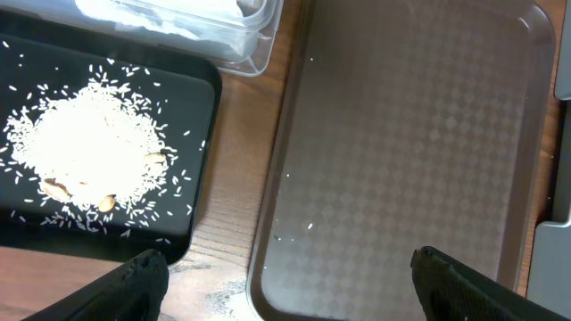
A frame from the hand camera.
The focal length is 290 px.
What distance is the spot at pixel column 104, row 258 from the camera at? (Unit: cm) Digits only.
26.0
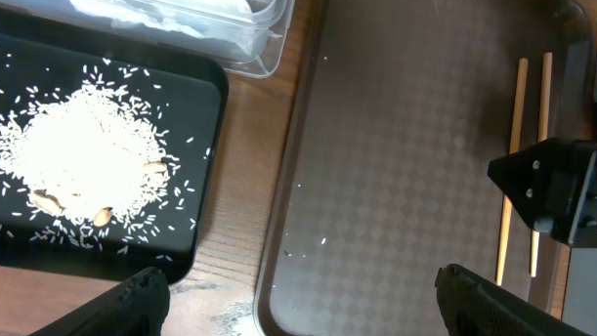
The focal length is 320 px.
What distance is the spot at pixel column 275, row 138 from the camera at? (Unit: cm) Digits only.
30.1
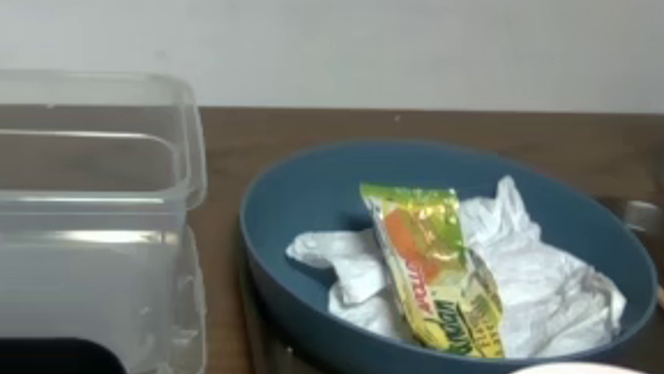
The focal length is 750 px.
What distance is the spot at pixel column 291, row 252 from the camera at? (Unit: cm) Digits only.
41.7
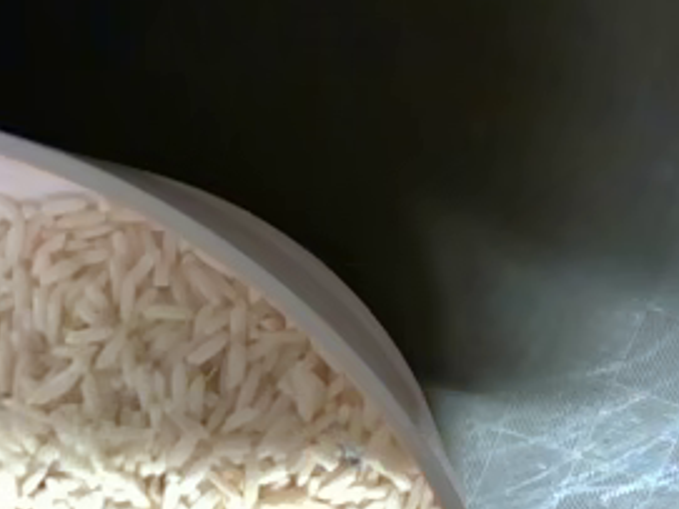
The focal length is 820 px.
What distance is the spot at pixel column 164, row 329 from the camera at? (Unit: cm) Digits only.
11.4
